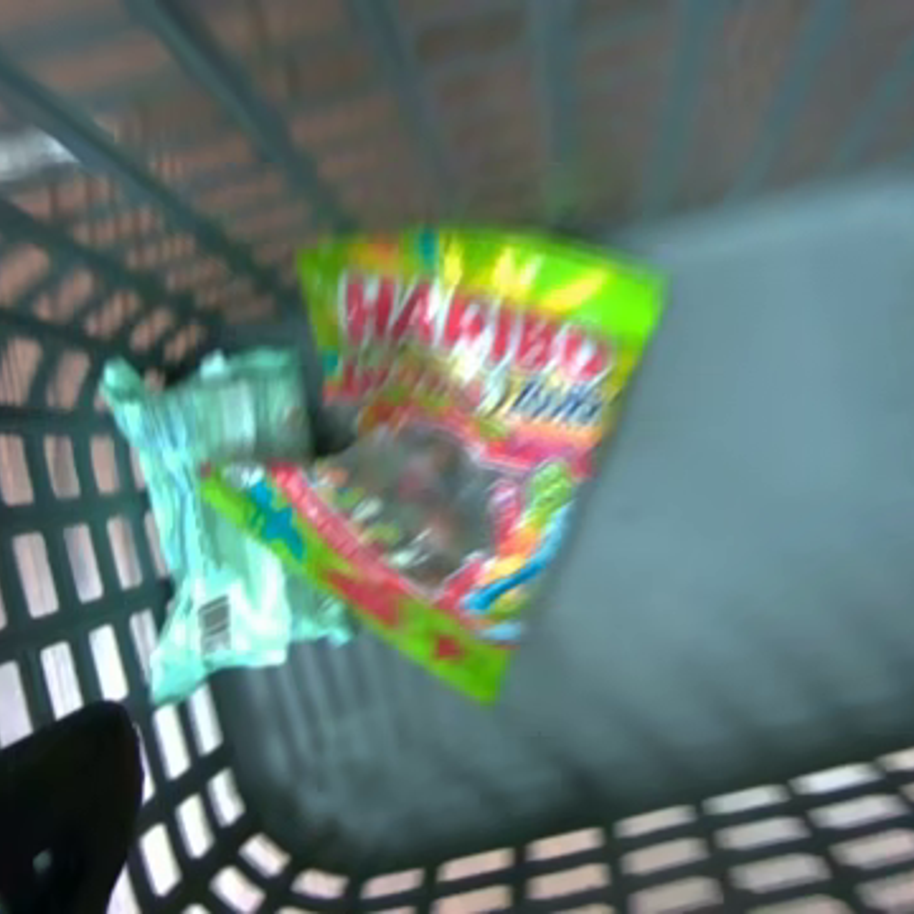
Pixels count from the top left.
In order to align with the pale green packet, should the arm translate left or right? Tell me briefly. The pale green packet is positioned to the gripper's left.
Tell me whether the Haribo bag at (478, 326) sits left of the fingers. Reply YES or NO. YES
